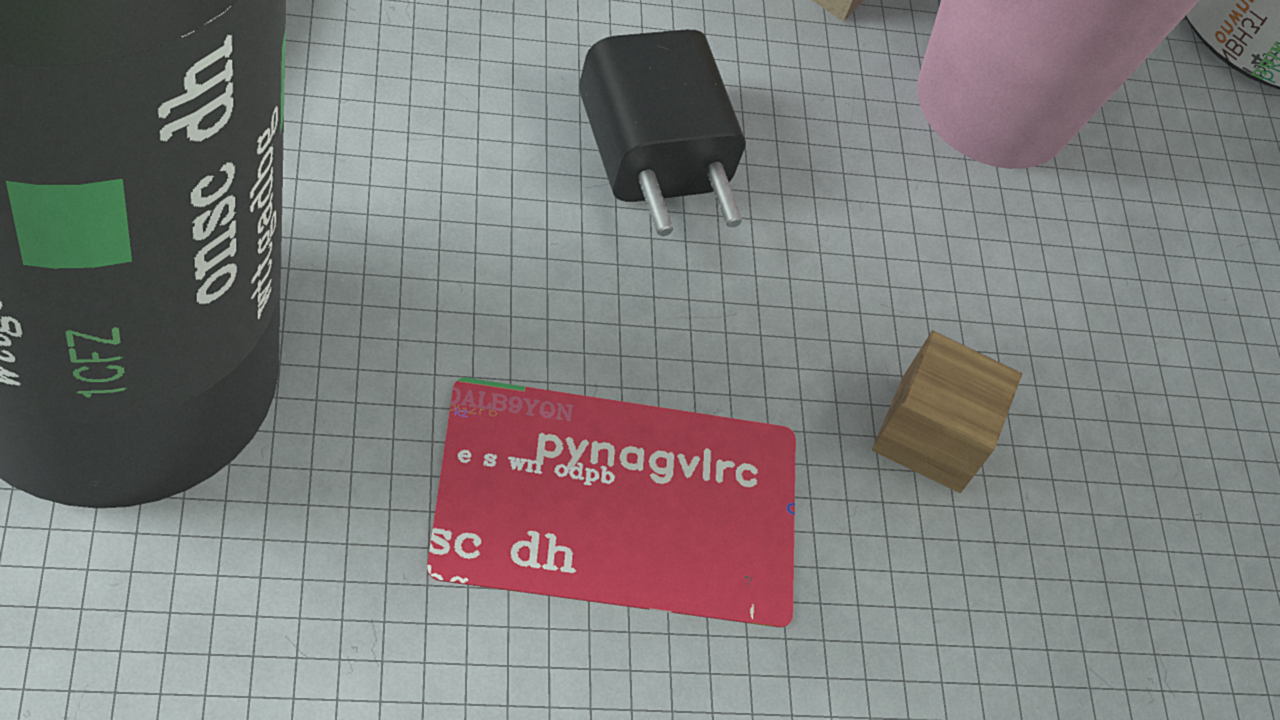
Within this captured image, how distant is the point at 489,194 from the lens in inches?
17.41

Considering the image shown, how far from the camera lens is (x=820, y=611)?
1.305 feet

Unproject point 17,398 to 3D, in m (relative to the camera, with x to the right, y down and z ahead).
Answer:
(-0.125, 0.008, 0.337)

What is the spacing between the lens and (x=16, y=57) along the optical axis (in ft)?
0.819

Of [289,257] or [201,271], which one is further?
[289,257]

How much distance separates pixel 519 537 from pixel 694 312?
81mm

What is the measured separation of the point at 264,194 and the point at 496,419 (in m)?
0.104

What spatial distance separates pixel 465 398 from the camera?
0.408 meters

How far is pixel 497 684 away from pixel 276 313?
9.5 centimetres

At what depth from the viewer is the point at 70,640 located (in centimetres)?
36.0

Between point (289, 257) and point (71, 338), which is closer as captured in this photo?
point (71, 338)

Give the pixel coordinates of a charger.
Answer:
[662, 120]

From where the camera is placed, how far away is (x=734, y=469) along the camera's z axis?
412 millimetres

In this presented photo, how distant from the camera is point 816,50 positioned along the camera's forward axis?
492 mm

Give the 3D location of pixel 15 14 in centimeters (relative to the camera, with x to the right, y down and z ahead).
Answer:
(-9.0, -5.0, 24.2)

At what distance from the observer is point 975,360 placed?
0.414 m

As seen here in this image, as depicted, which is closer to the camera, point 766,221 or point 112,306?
point 112,306

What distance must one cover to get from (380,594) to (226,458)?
0.156 feet
